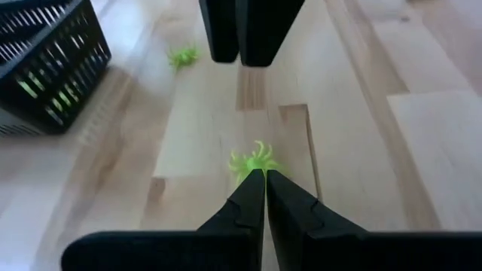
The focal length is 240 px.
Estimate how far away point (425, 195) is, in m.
0.102
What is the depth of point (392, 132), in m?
0.122
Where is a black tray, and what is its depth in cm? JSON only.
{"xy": [45, 68], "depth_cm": 14.7}
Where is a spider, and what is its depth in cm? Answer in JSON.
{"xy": [254, 159], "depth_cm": 12.7}
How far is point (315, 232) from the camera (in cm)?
5.7
